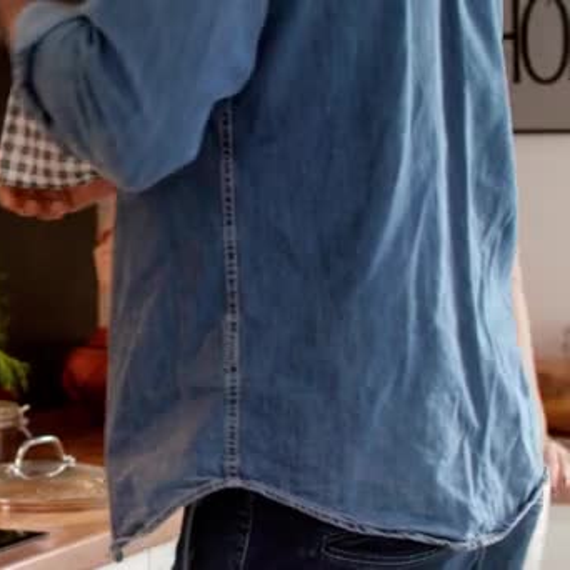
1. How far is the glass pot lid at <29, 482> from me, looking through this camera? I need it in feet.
9.2
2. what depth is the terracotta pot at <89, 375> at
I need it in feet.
10.6
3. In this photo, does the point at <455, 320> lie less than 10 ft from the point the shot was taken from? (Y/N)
Y
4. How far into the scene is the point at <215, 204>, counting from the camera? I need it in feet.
6.2
